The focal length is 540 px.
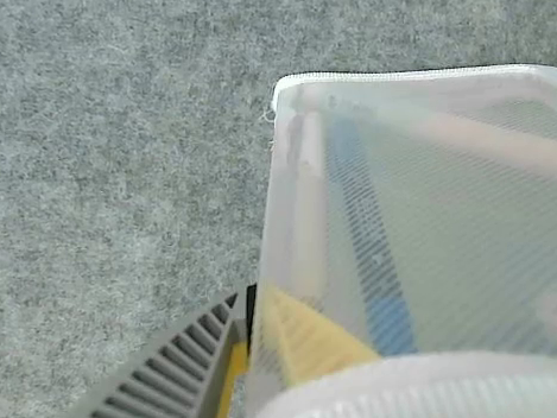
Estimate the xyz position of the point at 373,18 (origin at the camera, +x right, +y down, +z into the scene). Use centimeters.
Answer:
(4.4, -8.8, 25.1)

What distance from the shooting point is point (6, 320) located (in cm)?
26.0

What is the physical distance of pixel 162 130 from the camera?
9.97 inches

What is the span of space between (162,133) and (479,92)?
139mm

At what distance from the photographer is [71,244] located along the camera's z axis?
0.257 metres

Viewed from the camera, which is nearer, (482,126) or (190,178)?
(482,126)

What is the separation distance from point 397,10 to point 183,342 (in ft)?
0.689

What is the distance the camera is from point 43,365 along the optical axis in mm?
262

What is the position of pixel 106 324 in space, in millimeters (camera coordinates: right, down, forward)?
(-83, 56, 262)

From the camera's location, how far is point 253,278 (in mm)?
259

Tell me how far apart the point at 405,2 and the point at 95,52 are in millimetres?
143

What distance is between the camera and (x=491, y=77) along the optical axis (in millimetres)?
225

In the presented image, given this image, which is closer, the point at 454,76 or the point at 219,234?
the point at 454,76

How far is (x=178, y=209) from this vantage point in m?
0.257

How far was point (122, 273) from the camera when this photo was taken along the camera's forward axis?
260mm

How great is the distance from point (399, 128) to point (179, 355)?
0.139m

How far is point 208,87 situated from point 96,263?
0.323 ft

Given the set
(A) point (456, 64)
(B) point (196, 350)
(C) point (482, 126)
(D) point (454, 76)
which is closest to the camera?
(B) point (196, 350)

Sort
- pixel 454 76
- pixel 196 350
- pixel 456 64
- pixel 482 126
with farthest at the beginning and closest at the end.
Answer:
pixel 456 64
pixel 454 76
pixel 482 126
pixel 196 350

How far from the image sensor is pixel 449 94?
0.209 m

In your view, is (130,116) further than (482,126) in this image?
Yes

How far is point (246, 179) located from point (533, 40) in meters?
0.150

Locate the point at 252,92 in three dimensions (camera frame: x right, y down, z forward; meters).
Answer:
(-0.012, -0.054, 0.253)
